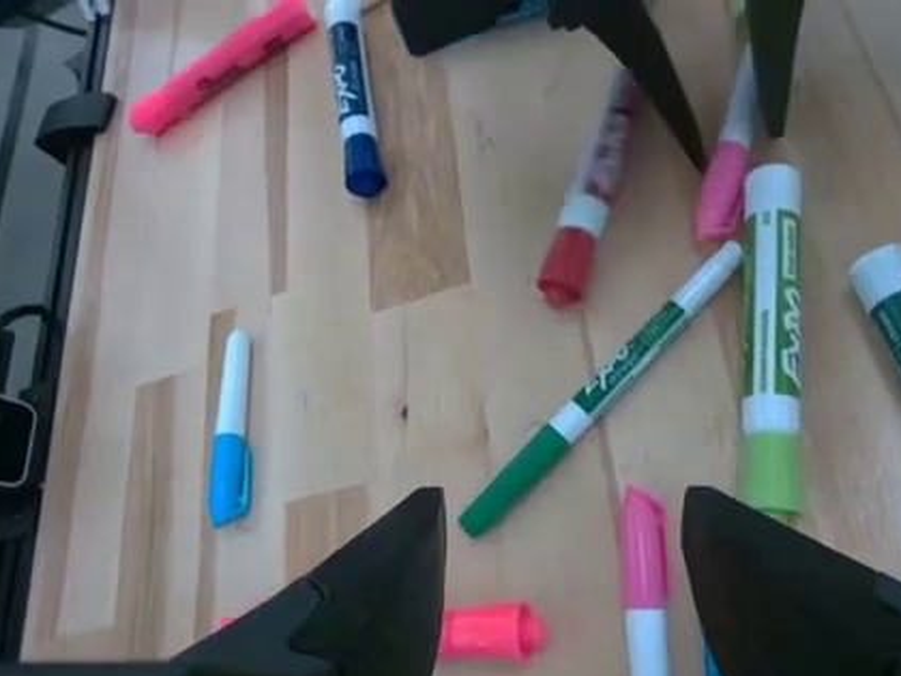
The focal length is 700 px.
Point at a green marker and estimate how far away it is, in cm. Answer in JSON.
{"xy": [560, 432], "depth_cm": 23.5}
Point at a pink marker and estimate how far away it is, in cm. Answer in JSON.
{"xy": [264, 35], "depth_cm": 36.9}
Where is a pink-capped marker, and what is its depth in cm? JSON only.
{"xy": [646, 516], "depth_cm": 21.6}
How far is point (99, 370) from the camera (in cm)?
34.4
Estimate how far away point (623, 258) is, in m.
0.258
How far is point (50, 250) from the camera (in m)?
0.395
